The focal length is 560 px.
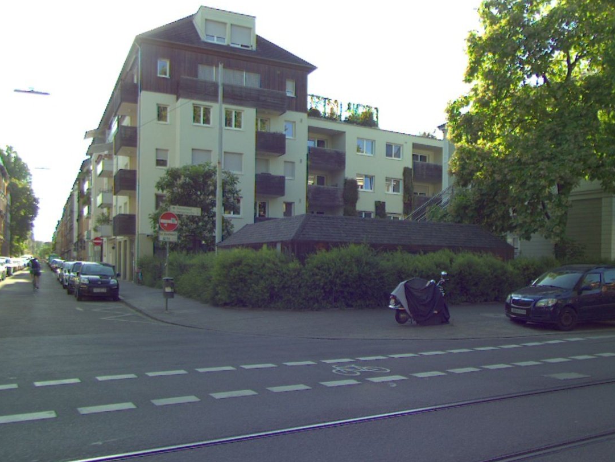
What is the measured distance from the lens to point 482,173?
871 inches

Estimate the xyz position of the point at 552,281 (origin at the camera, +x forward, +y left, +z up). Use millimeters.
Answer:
(14507, -6315, -1243)

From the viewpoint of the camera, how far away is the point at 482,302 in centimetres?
1779

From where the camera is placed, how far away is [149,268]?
31.3 meters

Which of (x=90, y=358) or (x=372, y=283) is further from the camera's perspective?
(x=372, y=283)

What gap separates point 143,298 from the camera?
19.4 m

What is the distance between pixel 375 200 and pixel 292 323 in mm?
33935

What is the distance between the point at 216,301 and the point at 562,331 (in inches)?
407

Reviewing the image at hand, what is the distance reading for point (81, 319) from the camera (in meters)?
13.0

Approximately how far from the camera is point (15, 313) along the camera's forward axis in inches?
558

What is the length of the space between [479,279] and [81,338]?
13767 millimetres

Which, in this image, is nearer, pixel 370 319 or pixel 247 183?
pixel 370 319

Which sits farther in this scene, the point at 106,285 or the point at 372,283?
the point at 106,285

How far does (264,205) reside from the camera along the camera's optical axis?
39956mm

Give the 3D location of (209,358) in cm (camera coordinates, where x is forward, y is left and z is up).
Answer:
(822, 146, -182)

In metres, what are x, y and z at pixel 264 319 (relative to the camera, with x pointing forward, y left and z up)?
(13.87, 1.08, -2.13)

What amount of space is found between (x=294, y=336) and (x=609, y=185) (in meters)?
18.3

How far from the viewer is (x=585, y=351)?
974 cm

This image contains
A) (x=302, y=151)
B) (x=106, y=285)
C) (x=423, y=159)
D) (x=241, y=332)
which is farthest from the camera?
(x=423, y=159)

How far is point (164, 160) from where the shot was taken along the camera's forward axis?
30.2m

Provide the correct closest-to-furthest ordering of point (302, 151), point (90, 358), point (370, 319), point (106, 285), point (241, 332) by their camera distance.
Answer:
point (90, 358), point (241, 332), point (370, 319), point (106, 285), point (302, 151)

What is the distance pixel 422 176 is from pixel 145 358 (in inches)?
1817

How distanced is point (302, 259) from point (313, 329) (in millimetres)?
4678
